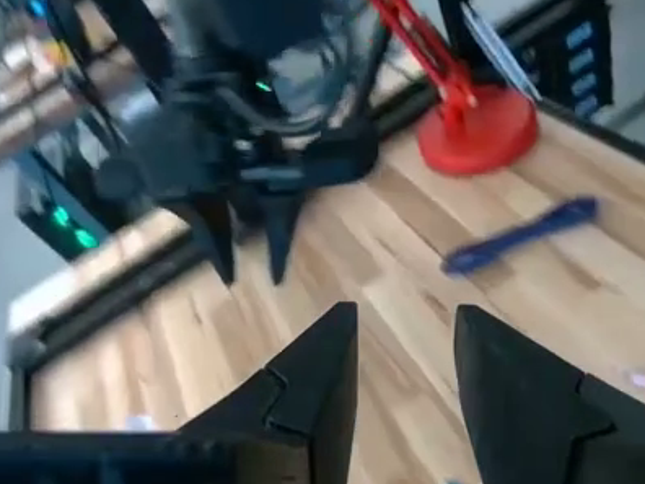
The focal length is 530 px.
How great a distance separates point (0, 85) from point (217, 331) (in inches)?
63.60

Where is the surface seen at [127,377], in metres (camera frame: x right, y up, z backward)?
(-0.227, -0.159, -0.635)

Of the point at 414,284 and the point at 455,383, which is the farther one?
the point at 414,284

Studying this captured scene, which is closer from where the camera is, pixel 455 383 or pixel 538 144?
pixel 455 383

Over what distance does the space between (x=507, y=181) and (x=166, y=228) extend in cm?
49.0

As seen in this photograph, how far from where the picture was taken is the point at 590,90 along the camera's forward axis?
814 mm

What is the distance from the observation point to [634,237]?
473mm

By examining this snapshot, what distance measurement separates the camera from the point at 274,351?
567 mm

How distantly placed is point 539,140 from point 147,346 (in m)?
0.535

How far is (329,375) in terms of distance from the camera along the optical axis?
73mm

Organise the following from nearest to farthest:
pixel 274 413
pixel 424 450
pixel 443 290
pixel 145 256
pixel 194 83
pixel 274 413
pixel 194 83
pixel 424 450
pixel 443 290
pixel 145 256

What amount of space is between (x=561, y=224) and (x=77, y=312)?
0.625m

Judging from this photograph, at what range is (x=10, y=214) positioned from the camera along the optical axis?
3387 millimetres

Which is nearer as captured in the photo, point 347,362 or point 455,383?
point 347,362

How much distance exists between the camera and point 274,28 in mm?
264

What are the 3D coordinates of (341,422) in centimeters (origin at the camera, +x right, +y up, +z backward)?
(0.3, -2.8, -8.2)

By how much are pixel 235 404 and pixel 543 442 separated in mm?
39

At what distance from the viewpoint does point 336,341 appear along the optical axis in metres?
0.085

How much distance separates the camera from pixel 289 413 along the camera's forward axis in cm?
6.3

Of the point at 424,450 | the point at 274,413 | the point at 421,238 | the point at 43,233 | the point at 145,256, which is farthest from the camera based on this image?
the point at 43,233

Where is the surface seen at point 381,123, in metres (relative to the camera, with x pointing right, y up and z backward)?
(0.085, 0.167, -0.738)

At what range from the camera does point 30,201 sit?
6.400 feet

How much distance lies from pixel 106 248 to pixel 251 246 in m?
0.274
